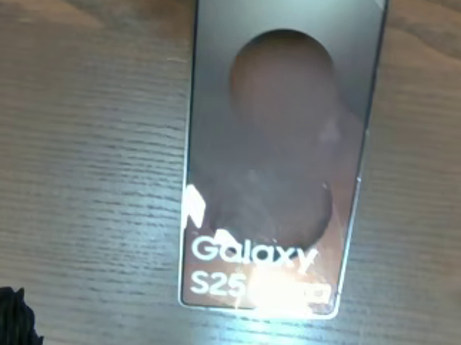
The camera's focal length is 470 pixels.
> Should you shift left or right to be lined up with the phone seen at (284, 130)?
Right.
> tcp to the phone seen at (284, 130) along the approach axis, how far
Around 4.6 in.
